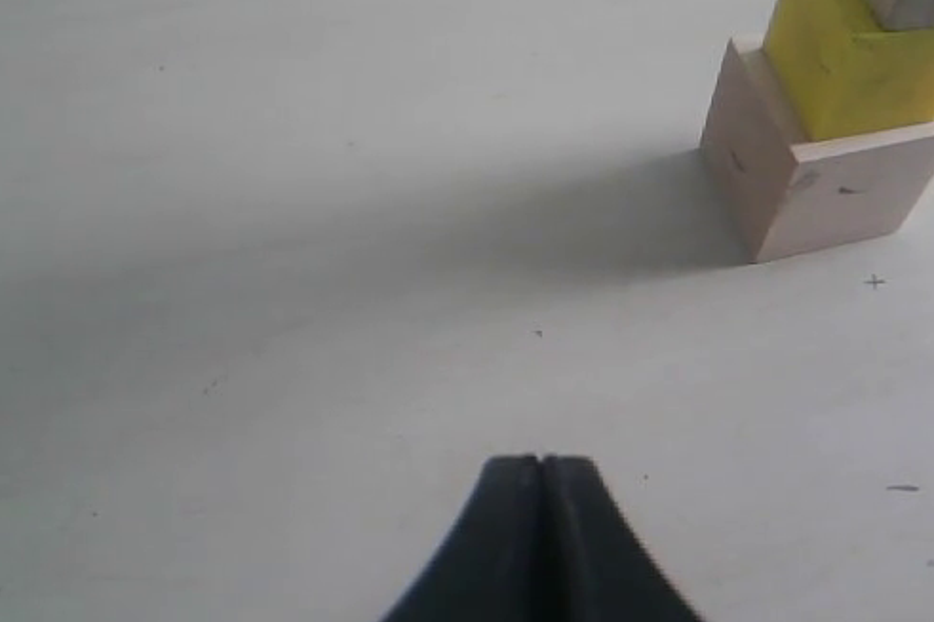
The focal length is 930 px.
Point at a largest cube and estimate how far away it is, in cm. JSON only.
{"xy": [801, 196], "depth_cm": 42.3}
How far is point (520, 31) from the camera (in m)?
0.552
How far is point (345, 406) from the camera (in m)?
0.417
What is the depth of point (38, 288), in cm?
44.5
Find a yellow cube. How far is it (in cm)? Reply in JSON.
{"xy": [856, 77], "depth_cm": 37.6}
